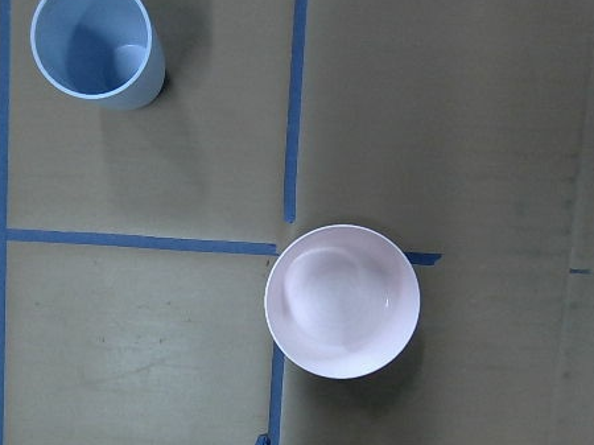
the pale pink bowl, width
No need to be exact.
120 millimeters

